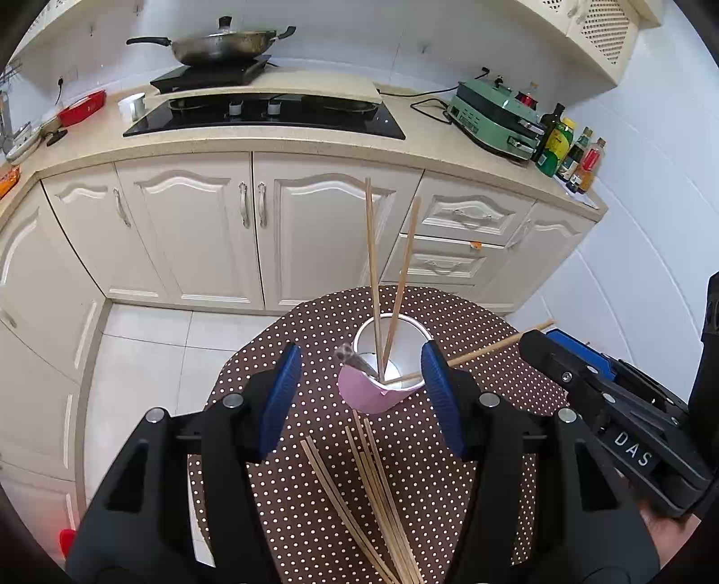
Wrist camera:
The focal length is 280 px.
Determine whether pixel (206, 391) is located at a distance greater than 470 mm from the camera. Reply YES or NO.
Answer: YES
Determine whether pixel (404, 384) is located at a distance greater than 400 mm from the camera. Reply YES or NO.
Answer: NO
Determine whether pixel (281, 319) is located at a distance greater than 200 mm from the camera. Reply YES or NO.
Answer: YES
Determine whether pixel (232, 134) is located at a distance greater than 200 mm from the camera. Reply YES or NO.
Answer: YES
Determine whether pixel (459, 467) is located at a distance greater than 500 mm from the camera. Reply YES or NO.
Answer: NO
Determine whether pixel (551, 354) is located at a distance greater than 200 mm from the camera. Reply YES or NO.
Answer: NO
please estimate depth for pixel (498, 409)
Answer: 68 mm
